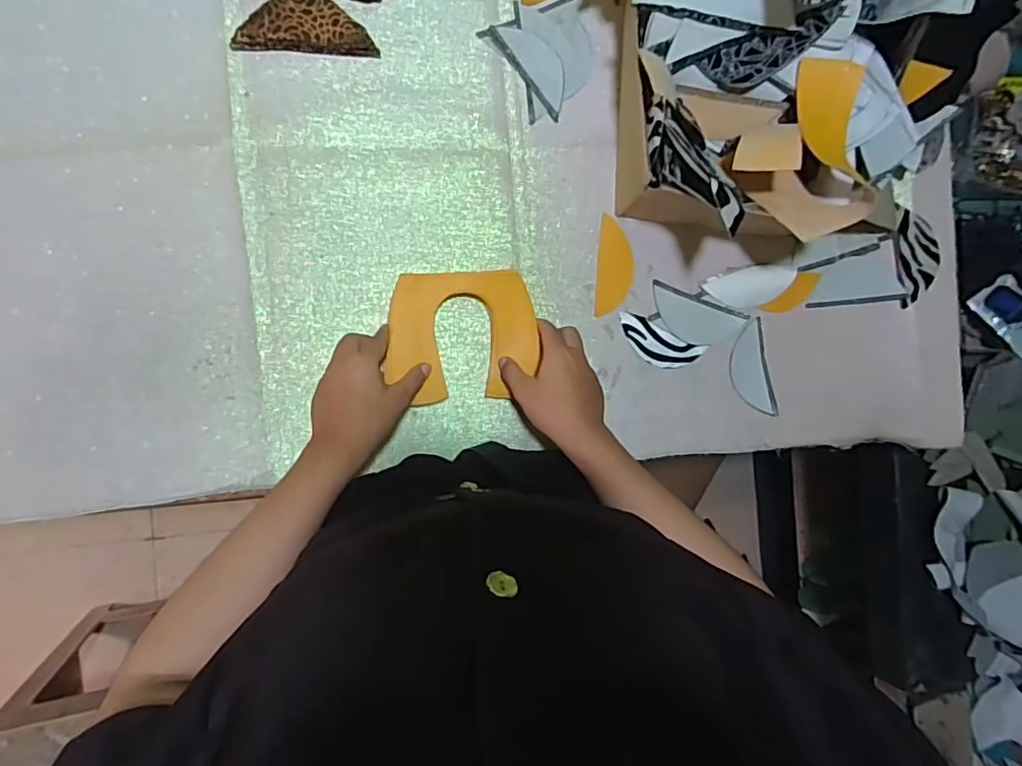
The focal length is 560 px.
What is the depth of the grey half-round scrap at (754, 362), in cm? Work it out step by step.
Endpoints: (750, 319), (768, 415)
Real size ≈ 10.9 cm
Size in the image = √((768 - 750)² + (415 - 319)²) = 98 px
Distance from the camera = focal length · real size / size in the image = 560 · 10.9 / 98 = 62.3 cm
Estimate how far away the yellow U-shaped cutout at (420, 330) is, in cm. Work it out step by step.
Endpoints: (388, 341), (540, 341)
Real size ≈ 14.8 cm
Size in the image = 540 - 388 = 152 px
Distance from the camera = focal length · real size / size in the image = 560 · 14.8 / 152 = 54.5 cm
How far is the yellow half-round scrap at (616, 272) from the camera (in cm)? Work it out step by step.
Endpoints: (607, 214), (601, 316)
Real size ≈ 10.8 cm
Size in the image = √((607 - 601)² + (316 - 214)²) = 102 px
Distance from the camera = focal length · real size / size in the image = 560 · 10.8 / 102 = 59.3 cm
